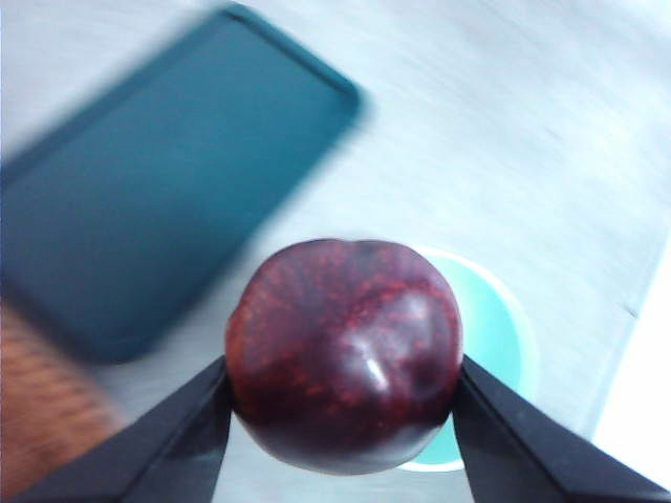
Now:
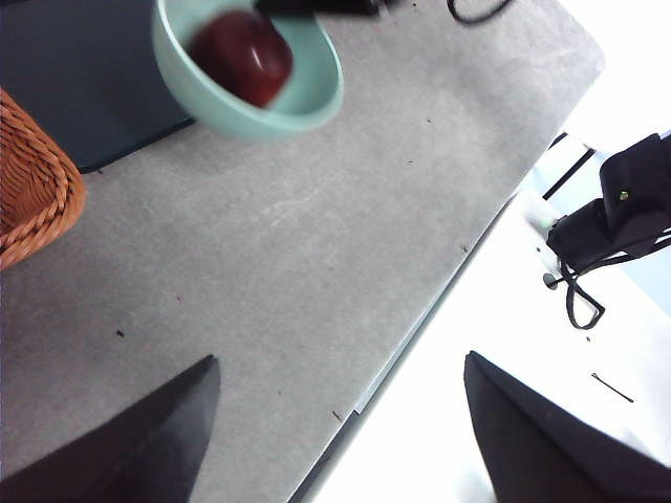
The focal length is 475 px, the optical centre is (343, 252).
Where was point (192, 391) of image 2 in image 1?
on the gripper
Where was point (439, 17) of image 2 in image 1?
out of view
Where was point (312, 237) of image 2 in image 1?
hidden
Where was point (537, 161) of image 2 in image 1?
out of view
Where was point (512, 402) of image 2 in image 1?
on the gripper
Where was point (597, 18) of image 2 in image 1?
out of view
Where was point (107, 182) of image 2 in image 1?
[168, 362]
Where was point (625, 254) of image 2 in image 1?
out of view
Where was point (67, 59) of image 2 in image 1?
[96, 211]
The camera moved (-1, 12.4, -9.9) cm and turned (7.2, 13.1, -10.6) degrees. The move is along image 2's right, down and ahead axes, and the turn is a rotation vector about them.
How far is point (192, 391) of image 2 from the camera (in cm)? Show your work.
Match in image 1: it moves with the camera, so can't triangulate
Depth ≈ 10.2 cm
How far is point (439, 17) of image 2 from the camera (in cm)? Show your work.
Match in image 1: out of view, so can't triangulate
Depth ≈ 65.1 cm
